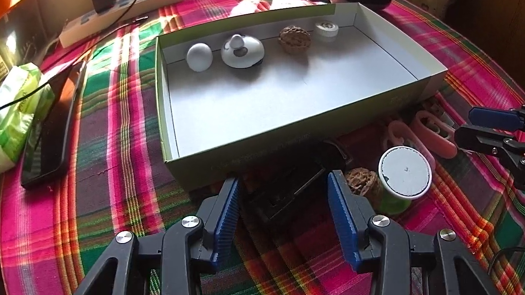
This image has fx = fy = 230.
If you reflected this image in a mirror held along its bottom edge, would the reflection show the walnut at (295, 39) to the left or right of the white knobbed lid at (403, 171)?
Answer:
left
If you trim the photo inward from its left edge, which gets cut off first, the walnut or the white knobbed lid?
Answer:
the walnut
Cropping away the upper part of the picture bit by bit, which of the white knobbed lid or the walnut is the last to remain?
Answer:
the white knobbed lid
